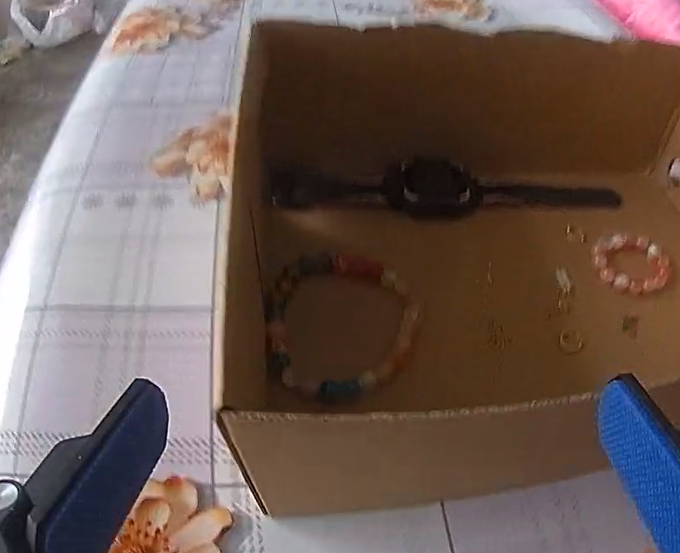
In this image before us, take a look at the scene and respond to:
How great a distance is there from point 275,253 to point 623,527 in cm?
23.7

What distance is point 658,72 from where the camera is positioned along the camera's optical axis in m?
0.299

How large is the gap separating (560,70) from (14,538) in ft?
1.121

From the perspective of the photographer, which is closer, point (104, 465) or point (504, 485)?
point (104, 465)

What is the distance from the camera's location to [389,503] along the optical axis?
0.214 m

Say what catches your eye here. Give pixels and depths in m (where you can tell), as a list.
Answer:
- open cardboard box (468, 458): 0.168 m
- black watch (433, 189): 0.327 m
- large multicoloured bead bracelet (340, 322)
- small pink bead bracelet (632, 265)

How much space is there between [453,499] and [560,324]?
119mm

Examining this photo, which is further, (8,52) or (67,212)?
(8,52)

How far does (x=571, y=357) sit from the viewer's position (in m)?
0.270

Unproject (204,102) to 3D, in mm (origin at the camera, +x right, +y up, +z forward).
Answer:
(-110, 137, 409)

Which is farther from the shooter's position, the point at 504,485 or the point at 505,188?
the point at 505,188

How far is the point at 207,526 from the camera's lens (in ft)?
0.709

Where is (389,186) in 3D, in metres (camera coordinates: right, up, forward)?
(0.030, 0.056, 0.334)

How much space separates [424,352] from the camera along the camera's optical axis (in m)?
0.273

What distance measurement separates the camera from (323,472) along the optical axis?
0.547 feet

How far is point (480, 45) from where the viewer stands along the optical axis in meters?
0.283

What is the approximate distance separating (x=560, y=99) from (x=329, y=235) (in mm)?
172

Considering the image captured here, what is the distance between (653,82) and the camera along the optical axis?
30.5 cm
